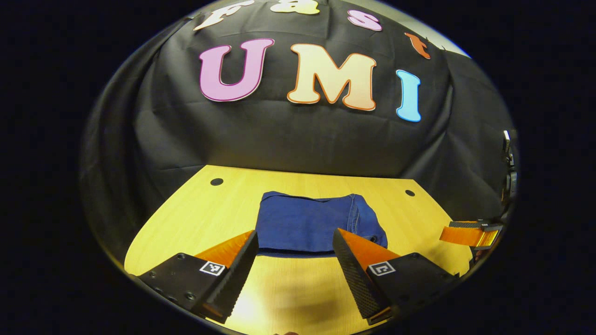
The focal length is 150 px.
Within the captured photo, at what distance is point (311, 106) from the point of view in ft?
1.457

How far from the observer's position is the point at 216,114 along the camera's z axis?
0.438 meters

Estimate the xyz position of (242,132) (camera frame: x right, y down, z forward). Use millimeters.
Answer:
(-194, -154, 489)

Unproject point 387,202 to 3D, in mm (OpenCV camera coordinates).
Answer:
(355, 145, 500)

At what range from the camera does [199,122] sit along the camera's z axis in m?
0.448

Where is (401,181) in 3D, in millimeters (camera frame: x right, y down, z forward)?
(536, 66, 629)

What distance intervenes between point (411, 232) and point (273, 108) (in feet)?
2.160

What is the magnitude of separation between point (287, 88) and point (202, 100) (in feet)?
1.006

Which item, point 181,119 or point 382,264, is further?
point 181,119

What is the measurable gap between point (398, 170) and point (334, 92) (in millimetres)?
514

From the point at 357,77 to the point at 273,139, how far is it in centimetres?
38.8

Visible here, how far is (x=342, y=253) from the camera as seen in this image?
10.8cm

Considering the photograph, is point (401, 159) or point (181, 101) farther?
point (401, 159)

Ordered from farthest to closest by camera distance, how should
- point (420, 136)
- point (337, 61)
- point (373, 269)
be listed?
1. point (420, 136)
2. point (337, 61)
3. point (373, 269)

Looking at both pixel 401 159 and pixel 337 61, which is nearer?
pixel 337 61

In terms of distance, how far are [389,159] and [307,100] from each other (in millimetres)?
451

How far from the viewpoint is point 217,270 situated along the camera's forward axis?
6.1 centimetres

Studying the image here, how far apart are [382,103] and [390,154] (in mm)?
257

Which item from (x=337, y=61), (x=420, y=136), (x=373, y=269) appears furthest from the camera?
(x=420, y=136)

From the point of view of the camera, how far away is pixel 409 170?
603 millimetres

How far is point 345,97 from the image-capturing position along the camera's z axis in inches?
16.39

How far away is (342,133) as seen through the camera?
50.6 centimetres

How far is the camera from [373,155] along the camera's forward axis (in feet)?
1.845
